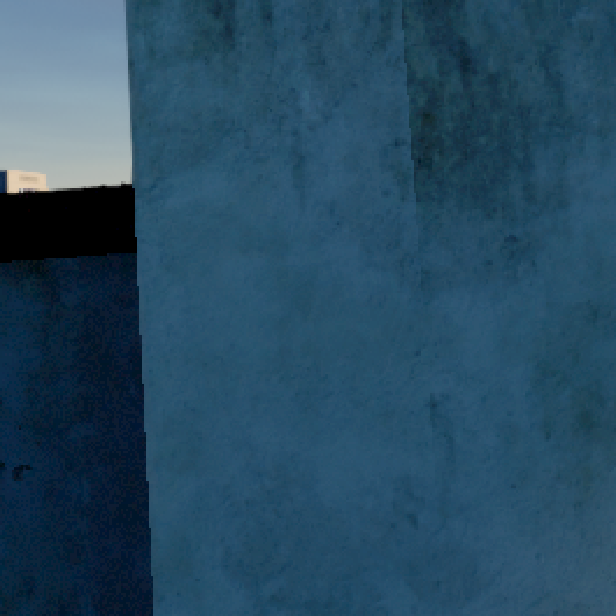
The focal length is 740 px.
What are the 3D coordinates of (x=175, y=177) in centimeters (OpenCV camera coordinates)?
(-23, -24, 136)

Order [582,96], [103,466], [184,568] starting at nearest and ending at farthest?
[582,96]
[184,568]
[103,466]

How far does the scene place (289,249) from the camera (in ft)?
4.39

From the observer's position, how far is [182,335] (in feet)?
4.55

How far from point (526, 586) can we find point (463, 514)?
161 mm

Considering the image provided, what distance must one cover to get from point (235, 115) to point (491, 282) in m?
0.54

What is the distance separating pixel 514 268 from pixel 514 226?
2.9 inches

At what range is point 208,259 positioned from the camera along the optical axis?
1364 millimetres

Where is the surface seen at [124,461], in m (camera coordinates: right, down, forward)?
(-0.68, 0.56, 3.16)

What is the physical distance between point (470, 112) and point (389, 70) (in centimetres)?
16

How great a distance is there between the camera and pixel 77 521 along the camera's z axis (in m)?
3.22

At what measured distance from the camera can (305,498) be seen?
4.54 ft

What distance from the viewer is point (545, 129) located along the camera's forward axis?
1.24 metres

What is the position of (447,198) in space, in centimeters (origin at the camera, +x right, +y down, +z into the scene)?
(25, -20, 128)

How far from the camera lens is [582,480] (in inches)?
51.2

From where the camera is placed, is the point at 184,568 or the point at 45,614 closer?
the point at 184,568

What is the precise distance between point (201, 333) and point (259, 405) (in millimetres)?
162

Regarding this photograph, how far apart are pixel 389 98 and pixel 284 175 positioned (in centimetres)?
23

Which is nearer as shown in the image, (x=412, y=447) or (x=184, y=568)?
(x=412, y=447)

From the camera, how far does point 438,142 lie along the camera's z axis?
127 centimetres

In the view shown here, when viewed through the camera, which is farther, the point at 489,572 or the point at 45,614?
the point at 45,614

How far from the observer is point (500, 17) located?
1226 mm

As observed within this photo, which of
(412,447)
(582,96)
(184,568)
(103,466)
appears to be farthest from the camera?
(103,466)
